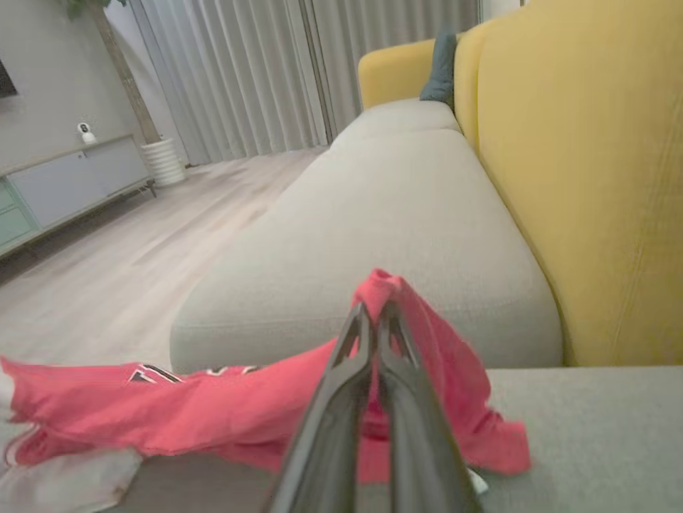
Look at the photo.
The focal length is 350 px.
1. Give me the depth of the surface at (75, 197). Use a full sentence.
The surface at (75, 197) has a depth from the camera of 234 cm.
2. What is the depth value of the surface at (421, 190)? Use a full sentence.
Seen from the camera, the surface at (421, 190) lies at a depth of 72 cm.
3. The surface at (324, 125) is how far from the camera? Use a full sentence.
Judging by eye, the surface at (324, 125) is 350 cm from the camera.
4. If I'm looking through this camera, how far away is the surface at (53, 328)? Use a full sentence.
From the lens, the surface at (53, 328) is about 135 cm away.
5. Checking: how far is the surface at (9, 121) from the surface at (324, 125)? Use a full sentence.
The actual distance between the surface at (9, 121) and the surface at (324, 125) is close to 229 cm.
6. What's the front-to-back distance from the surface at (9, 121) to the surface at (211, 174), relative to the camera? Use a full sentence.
Taking the surface at (9, 121) as the reference, the surface at (211, 174) is farther away by 102 cm.
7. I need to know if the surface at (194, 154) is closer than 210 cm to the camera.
No
